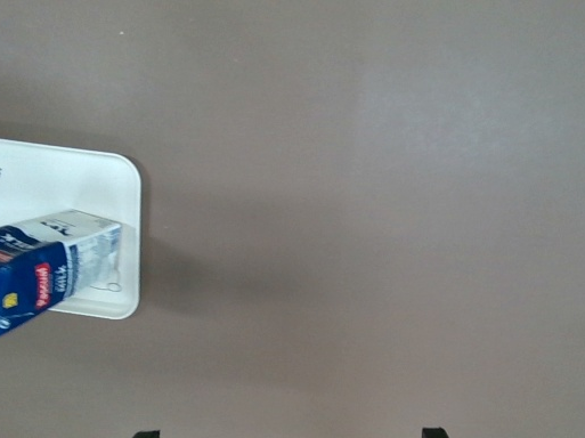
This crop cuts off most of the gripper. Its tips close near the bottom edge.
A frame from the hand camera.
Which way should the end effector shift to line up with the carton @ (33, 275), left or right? left
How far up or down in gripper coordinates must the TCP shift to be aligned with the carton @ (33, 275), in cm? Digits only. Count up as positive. 2.9
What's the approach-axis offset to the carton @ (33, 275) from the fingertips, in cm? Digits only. 26.9
